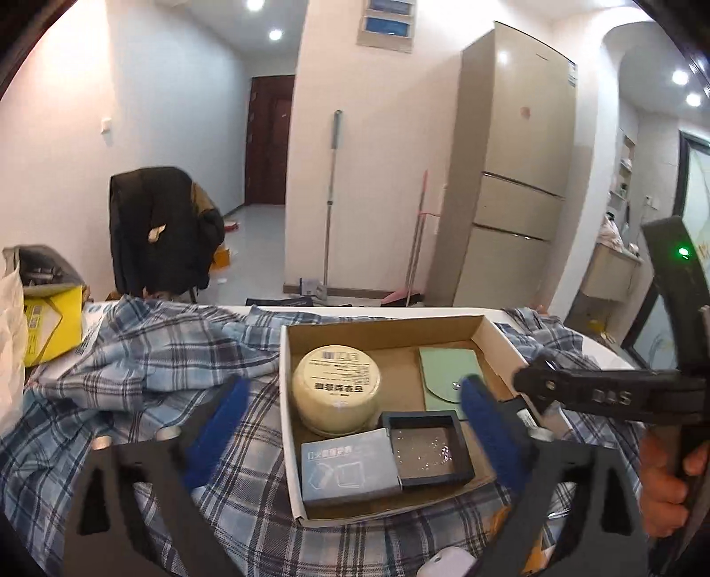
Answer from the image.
How much more depth does pixel (229,271) have than the blue-grey carton at pixel (346,466)?
73.6 inches.
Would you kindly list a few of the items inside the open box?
Round cream container, blue-grey carton, green pouch, dark square case
Guess how far the green pouch at pixel (444,373) is from the lens.
10.7 inches.
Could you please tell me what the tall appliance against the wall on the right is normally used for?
Keeping food cold
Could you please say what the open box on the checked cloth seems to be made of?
It seems to be made of cardboard.
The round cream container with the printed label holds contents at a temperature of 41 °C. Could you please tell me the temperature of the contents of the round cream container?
The contents of the round cream container are at 41 °C.
Estimate how far from the lens the cardboard box at pixel (382,326) is.
11.3 inches.
